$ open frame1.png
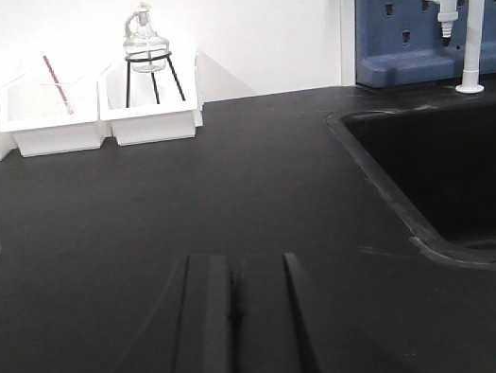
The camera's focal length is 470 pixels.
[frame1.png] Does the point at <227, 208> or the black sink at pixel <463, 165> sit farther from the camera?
The black sink at pixel <463, 165>
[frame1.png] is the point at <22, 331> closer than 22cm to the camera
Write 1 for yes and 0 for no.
0
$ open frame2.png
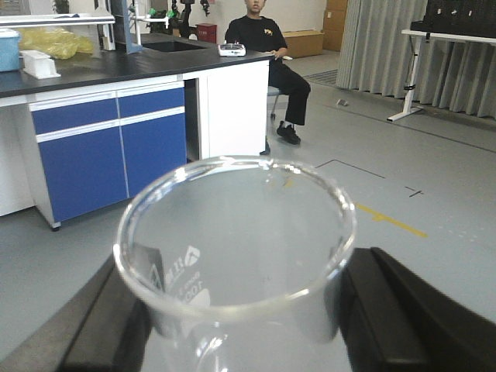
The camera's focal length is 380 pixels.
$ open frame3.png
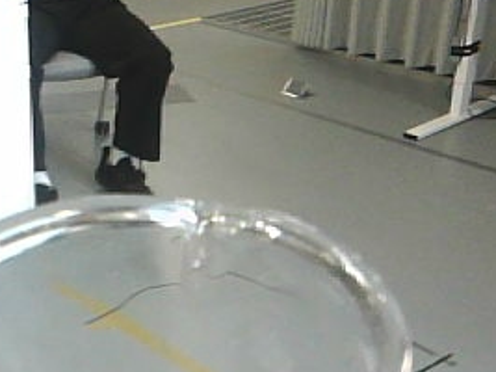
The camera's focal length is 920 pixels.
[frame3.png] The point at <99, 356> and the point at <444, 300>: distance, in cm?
234.9cm
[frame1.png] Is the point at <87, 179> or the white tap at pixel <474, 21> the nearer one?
The point at <87, 179>
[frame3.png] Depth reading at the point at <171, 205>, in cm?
12.9cm
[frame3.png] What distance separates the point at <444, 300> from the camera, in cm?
240.2cm
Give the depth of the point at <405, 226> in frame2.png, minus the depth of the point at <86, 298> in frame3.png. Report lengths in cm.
198.9cm
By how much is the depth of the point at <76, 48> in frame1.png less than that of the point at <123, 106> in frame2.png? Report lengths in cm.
103.8cm
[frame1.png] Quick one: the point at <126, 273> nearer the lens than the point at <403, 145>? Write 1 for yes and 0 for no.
1
